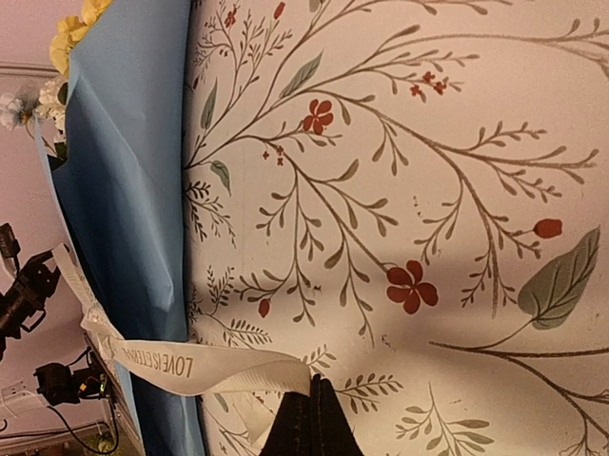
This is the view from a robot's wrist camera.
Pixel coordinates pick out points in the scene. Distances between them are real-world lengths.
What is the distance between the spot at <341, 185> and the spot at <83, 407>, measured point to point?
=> 103.0 cm
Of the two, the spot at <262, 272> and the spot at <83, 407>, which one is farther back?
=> the spot at <83, 407>
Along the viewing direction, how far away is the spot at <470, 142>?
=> 8.7 cm
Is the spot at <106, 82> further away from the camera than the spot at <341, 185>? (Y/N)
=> Y
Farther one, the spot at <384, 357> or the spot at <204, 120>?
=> the spot at <204, 120>
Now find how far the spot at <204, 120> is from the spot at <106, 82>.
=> 7.7 cm
